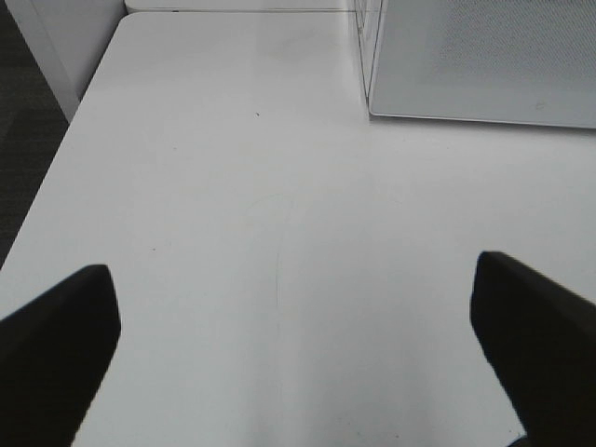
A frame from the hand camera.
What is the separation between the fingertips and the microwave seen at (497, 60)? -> 433 mm
